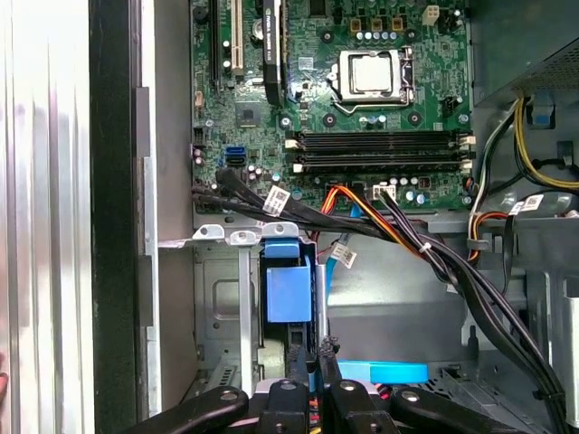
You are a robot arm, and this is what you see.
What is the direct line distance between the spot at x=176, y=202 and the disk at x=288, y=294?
Best guess: 133 millimetres.
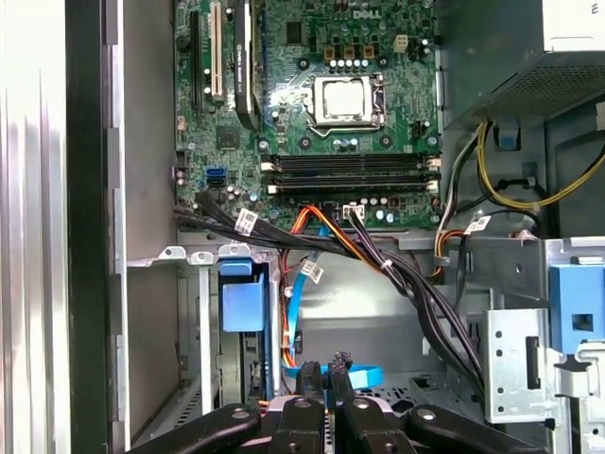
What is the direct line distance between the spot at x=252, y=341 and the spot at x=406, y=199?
Best guess: 206 millimetres.
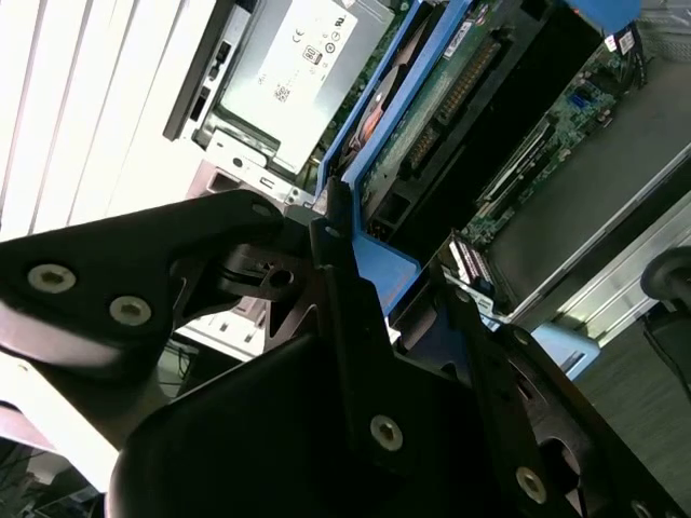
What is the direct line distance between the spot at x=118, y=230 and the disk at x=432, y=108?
Best guess: 88 millimetres.
